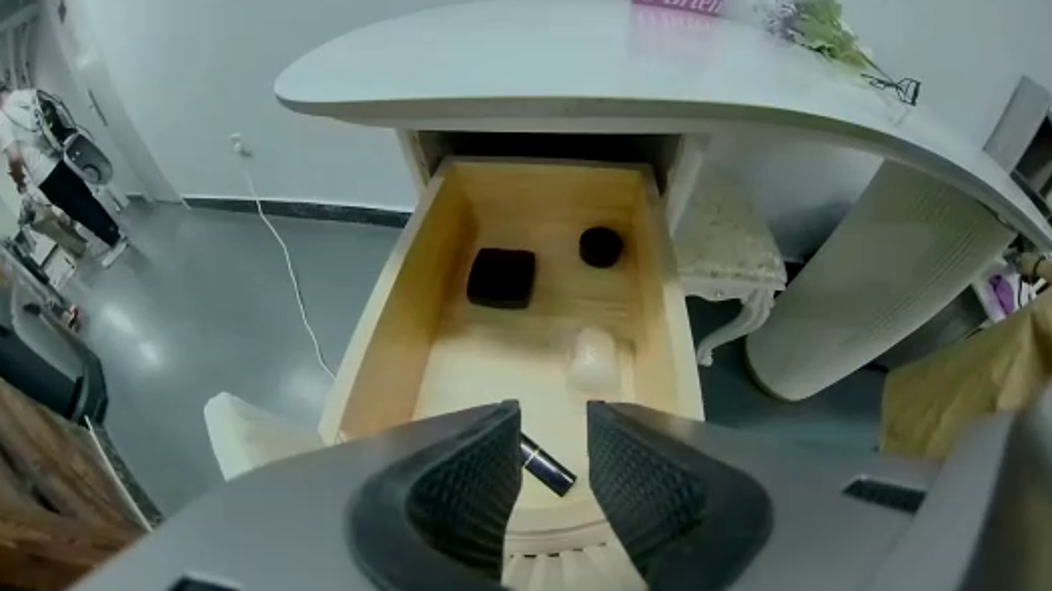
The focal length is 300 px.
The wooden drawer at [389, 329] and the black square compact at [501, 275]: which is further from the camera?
The black square compact
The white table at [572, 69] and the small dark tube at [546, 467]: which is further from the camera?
The small dark tube
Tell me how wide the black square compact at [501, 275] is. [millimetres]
69mm
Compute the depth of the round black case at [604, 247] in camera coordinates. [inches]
13.2in
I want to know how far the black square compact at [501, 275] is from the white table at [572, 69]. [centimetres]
22.1cm
